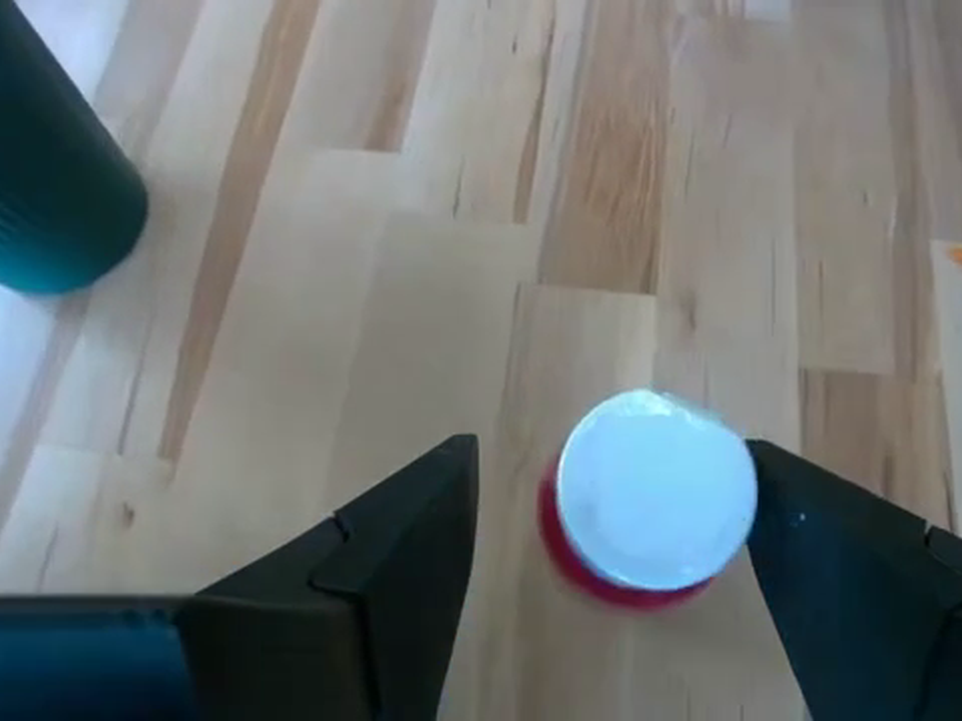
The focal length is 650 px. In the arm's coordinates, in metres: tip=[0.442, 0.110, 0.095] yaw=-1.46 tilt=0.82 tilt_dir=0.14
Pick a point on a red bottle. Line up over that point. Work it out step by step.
Red bottle: pixel (648, 499)
Where the gripper would land: (613, 478)
Error right in the picture ≈ 0.004 m
Error up in the picture ≈ -0.009 m
Picture right, in the arm's axes = (cos(yaw), sin(yaw)) = (cos(-1.46), sin(-1.46)) = (0.111, -0.994)
Picture up, in the arm's axes = (-sin(yaw), cos(yaw)) = (0.994, 0.111)
Move = error right × picture right + error up × picture up = 0.004 × (0.111, -0.994) + (-0.009) × (0.994, 0.111) = (-0.009, -0.005) m
Goal = tip + move = (0.442, 0.110) + (-0.009, -0.005) = (0.433, 0.105) m
Distance to move = √((-0.009)² + (-0.005)²) = 0.010 m
Lined up already (within 0.02 m)? 0.010 < 0.02, so yes
